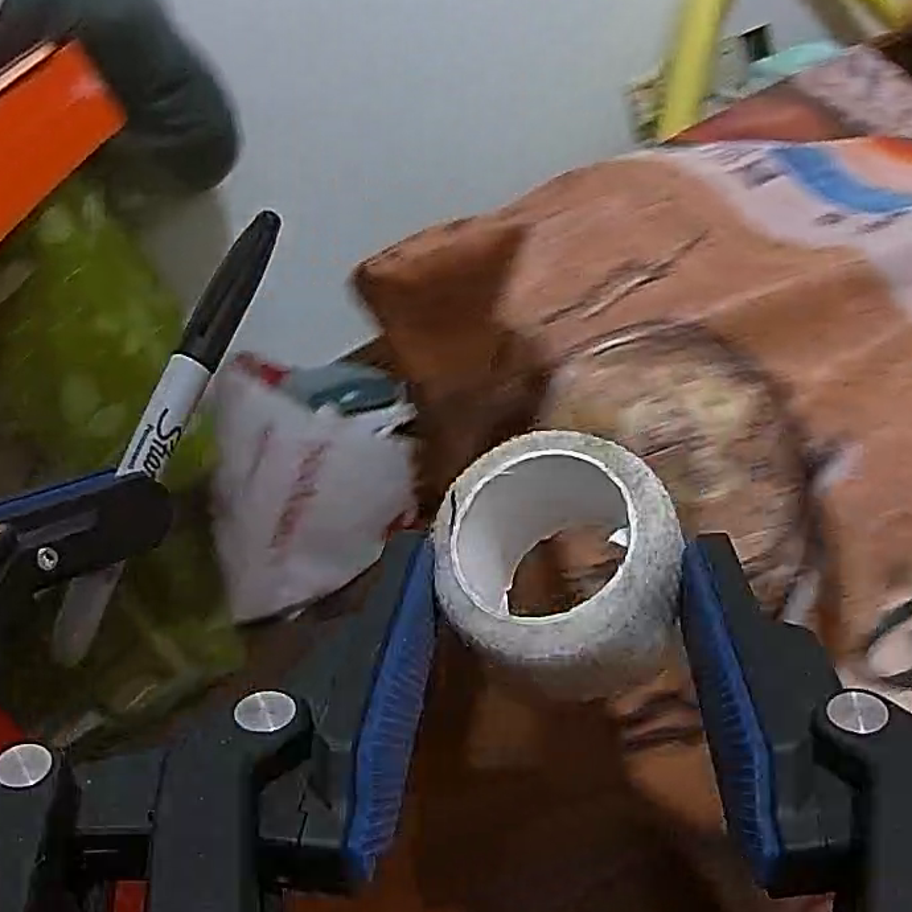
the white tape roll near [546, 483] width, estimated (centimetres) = 3.5
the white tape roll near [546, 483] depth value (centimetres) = 12.4
